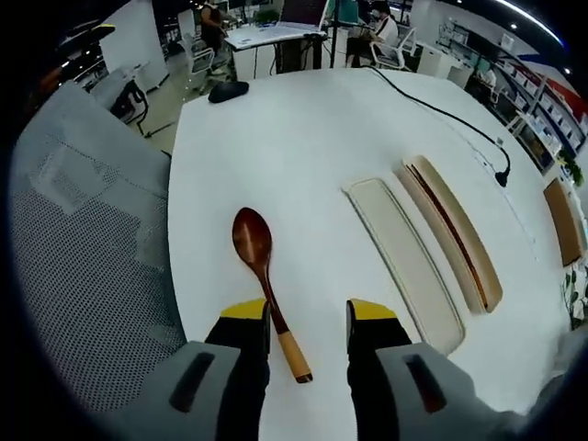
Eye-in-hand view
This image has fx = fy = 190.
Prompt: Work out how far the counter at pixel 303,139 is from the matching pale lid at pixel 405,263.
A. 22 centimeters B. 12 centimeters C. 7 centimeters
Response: A. 22 centimeters

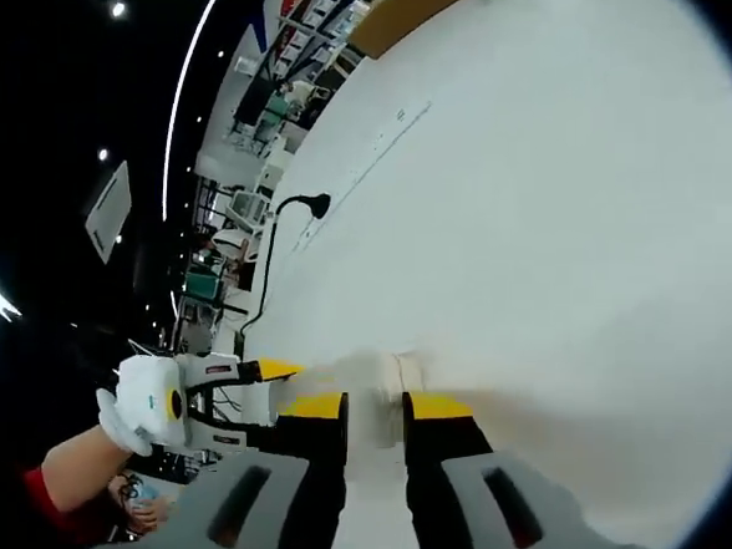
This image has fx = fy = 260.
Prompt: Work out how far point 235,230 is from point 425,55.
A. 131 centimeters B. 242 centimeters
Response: B. 242 centimeters

